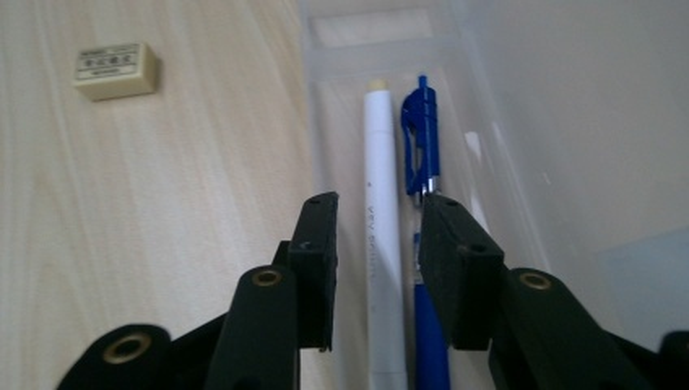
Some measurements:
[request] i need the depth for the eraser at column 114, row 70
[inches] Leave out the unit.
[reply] 6
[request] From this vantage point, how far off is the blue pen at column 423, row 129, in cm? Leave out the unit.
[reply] 15
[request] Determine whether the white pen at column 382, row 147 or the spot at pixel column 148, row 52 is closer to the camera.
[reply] white pen at column 382, row 147
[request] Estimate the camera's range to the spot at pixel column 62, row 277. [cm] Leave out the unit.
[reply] 14
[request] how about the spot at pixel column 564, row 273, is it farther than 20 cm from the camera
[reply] No
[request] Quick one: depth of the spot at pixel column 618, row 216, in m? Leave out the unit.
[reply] 0.15
